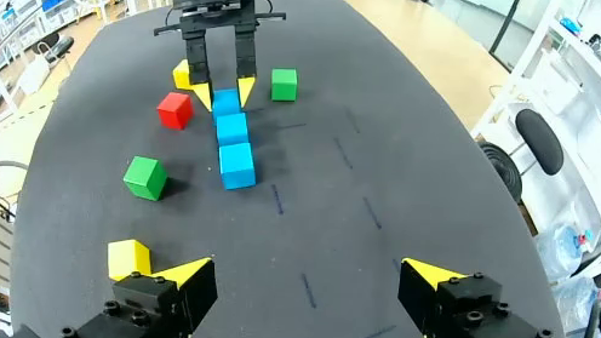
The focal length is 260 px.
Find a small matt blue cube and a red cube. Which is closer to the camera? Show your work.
Small matt blue cube: at (238, 169), depth ≈ 21.6 cm
Red cube: at (176, 109), depth ≈ 24.7 cm
Compare the depths: 21.6 < 24.7
Answer: small matt blue cube
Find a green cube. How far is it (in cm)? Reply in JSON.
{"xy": [282, 78], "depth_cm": 29.6}
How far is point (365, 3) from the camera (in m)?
2.59
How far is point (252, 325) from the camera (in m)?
0.17
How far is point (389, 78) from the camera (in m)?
0.38
